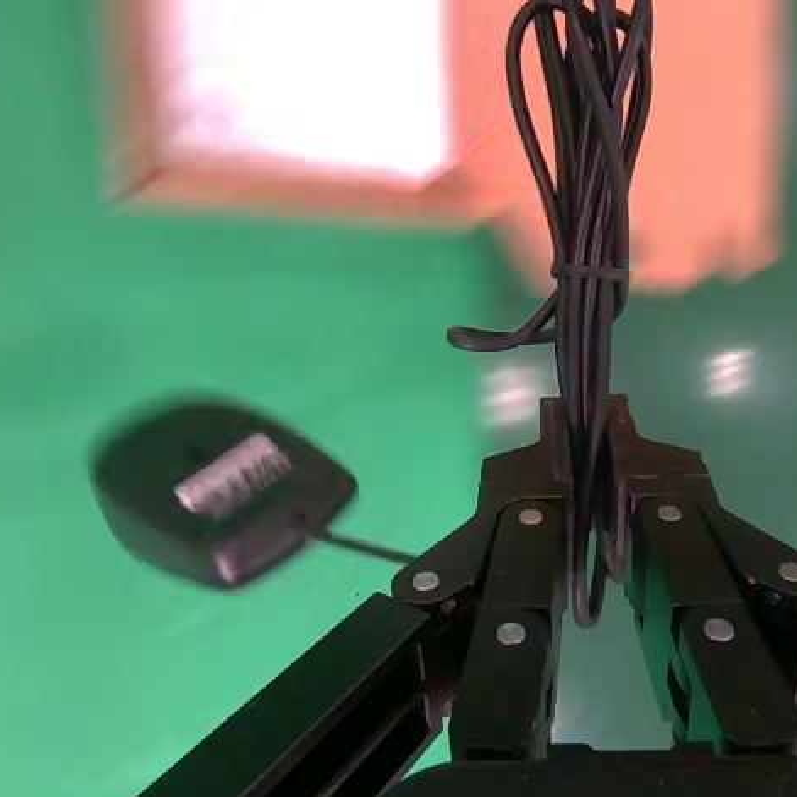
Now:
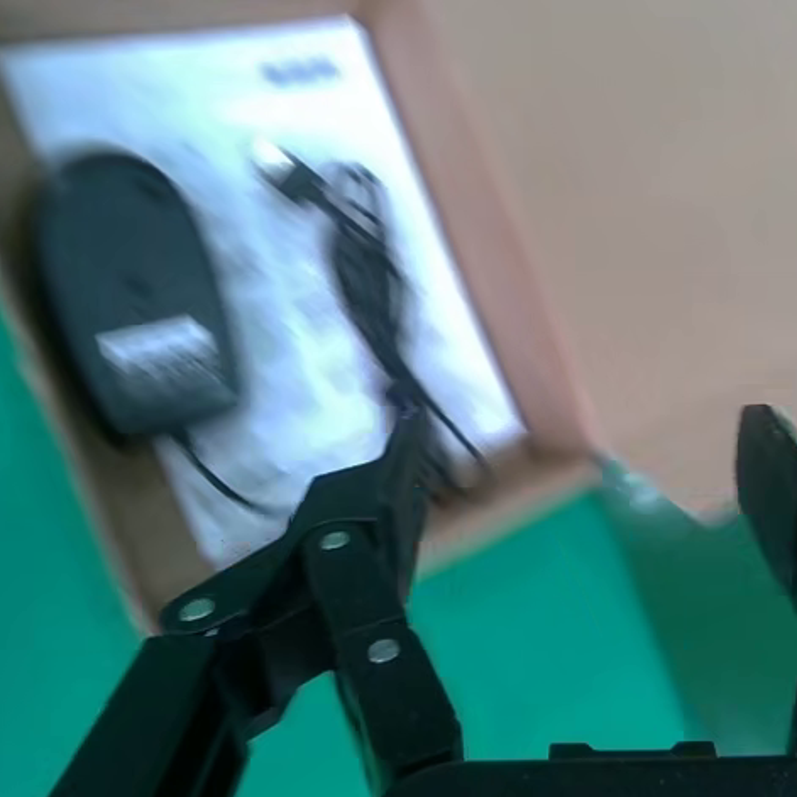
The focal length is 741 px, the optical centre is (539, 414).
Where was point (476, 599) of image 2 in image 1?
[300, 293]
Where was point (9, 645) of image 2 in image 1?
out of view
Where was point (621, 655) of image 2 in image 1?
[399, 383]
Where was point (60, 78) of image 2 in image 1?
out of view
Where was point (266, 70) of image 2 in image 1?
out of view
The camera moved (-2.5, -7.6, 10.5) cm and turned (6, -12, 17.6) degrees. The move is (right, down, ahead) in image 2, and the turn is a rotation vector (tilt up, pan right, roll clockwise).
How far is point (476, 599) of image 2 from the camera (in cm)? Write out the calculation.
In image 1: (300, 293)
Lens distortion: small
Corrected for the turn = (300, 293) rotated by (-6, 12, -17.6) degrees = (449, 425)
Shift in y = 425 − 599 = -174 px
Pixels from centre = 425 − 414 = 11 px
Depth = (focal length × move down − pixels from centre × move ahead) / shift = (741 × (-7.6) − 11 × 10.5) / (-174) = (-5631.6 − 115.5) / (-174) = -5747.1 / (-174) = 33.0 cm
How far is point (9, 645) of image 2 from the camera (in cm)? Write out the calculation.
In image 1: out of view, so can't triangulate
Estimated depth ≈ 24.2 cm
